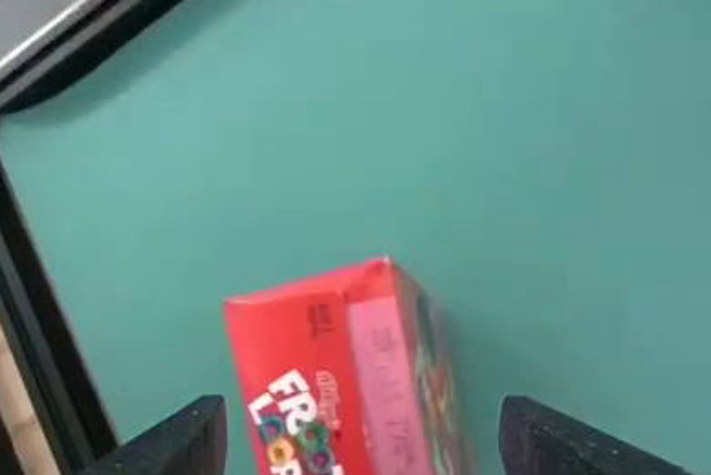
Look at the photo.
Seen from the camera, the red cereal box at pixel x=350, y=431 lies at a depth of 5.3 in.
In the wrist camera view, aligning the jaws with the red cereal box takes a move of 0.0 in left and 0.6 in down.
